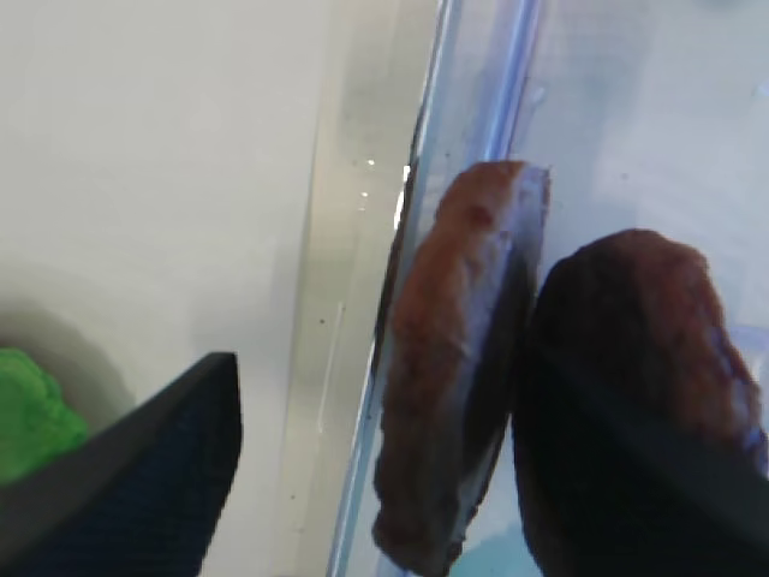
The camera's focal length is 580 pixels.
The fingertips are 62 mm off the tabletop.
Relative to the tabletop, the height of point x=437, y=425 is 84 mm.
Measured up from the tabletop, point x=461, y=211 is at 67 mm.
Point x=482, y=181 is 60 mm above the tabletop.
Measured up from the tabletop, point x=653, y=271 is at 65 mm.
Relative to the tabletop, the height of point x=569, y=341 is 43 mm.
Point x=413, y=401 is 82 mm above the tabletop.
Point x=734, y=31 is 0 mm above the tabletop.
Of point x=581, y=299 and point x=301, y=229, point x=301, y=229 is lower.
